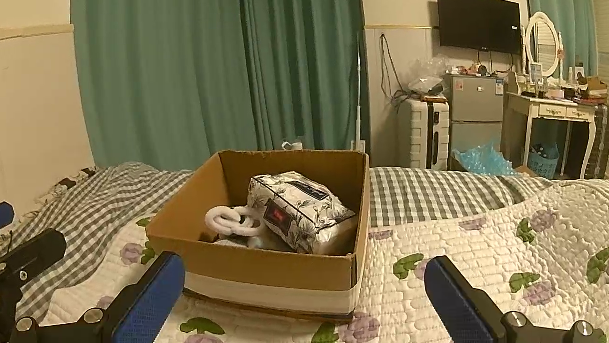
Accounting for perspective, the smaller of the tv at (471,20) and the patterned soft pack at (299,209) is the patterned soft pack.
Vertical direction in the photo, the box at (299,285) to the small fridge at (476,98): up.
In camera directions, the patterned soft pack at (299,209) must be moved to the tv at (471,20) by 1.218 m to the right, 1.131 m up and 1.345 m forward.
